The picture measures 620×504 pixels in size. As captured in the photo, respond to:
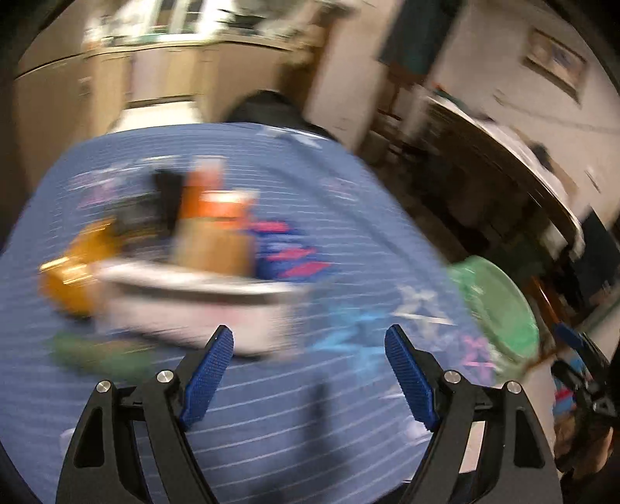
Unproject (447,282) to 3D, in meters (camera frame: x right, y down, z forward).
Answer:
(0.182, 0.023, 0.277)

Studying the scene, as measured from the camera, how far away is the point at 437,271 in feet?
0.934

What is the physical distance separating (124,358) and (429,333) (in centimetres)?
26.5

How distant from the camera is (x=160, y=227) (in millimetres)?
172

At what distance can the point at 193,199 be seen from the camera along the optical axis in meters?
0.182

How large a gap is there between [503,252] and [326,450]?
73.85 inches

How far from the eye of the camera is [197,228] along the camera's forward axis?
0.152 m

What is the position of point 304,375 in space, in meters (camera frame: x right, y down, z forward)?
(-0.004, 0.078, 0.157)

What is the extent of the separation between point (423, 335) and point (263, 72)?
5.431 ft

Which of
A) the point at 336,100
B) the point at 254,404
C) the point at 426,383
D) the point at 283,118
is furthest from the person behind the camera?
the point at 336,100

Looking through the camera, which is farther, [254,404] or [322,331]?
[322,331]

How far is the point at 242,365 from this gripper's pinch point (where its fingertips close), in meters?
0.060

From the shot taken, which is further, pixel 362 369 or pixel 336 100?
pixel 336 100

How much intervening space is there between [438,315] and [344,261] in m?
0.124

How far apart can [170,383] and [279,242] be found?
0.155m

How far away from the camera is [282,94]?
131.8cm

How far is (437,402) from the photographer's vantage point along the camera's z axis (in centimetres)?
6.2

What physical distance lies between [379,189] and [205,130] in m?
0.331

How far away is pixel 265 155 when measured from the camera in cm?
33.8

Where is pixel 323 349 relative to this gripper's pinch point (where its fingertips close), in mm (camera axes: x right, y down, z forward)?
(11, 30, 45)

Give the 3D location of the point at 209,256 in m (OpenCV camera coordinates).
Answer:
(-0.067, -0.006, 0.151)

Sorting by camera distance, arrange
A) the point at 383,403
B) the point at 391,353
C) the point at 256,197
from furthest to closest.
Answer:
1. the point at 256,197
2. the point at 383,403
3. the point at 391,353

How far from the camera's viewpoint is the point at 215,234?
156mm

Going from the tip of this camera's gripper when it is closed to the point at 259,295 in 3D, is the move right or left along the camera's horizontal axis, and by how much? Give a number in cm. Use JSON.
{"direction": "left", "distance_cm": 2.8}

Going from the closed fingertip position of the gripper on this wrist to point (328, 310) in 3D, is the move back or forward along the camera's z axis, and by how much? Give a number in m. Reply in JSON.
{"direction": "forward", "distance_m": 0.069}

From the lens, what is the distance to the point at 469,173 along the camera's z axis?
0.828 metres
